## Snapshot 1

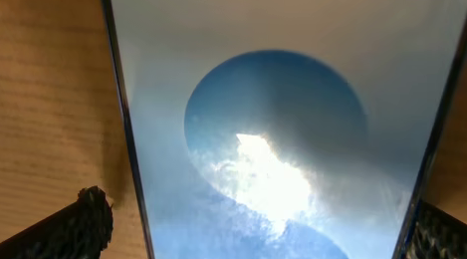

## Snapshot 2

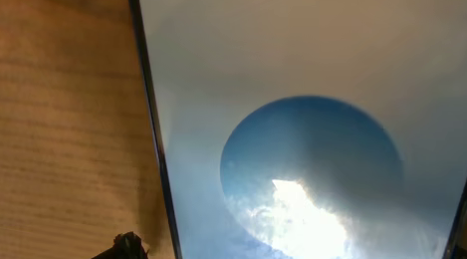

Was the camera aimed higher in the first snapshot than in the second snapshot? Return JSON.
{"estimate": "no"}
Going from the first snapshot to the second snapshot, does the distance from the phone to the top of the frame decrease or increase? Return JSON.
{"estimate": "increase"}
